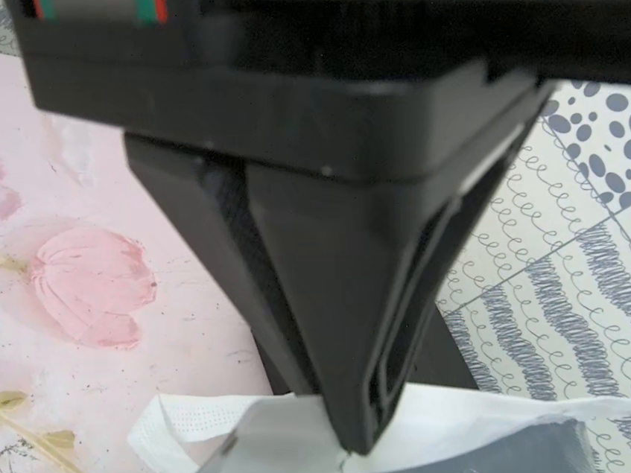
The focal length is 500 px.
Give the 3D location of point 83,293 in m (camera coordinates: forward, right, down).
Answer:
(0.399, -0.194, 0.044)

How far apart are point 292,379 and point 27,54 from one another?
6.8cm

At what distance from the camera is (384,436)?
0.398ft

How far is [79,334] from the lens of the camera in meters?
0.380

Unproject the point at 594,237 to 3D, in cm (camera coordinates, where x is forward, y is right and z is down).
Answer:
(49.8, 25.8, 0.1)

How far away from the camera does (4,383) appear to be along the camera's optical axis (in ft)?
1.078

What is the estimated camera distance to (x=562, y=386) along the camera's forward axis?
1.698 feet

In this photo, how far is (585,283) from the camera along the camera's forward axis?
0.503m

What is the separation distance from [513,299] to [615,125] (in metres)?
0.180

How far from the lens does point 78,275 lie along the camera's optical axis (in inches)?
15.94

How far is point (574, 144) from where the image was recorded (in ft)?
1.669

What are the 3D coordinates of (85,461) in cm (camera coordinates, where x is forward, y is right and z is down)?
(33.7, -16.3, 14.8)

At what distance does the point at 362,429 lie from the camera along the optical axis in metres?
0.097

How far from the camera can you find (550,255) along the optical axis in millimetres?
523
